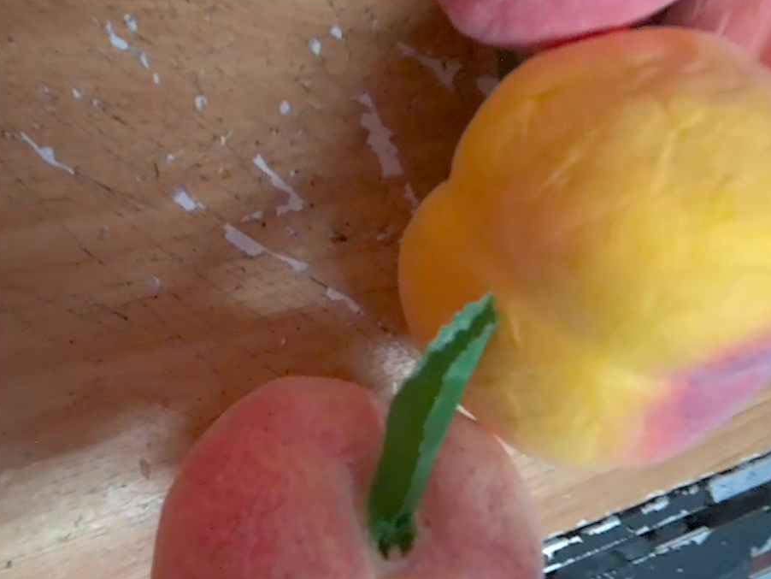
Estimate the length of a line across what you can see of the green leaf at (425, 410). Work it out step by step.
Physical size: about 4.4 cm
Edges: (375, 543), (465, 307)
Size in the image = sqrt((465 - 375)^2 + (543 - 307)^2) = 253 px
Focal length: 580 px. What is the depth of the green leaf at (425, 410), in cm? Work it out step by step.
Distance = focal length * physical size / size in the image = 580 * 4.4 / 253 = 10.1 cm
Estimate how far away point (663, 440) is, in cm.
11.1
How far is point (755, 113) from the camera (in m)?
0.088
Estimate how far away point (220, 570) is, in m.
0.100
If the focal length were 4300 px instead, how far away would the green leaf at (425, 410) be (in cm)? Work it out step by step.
Distance = focal length * physical size / size in the image = 4300 * 4.4 / 253 = 74.8 cm
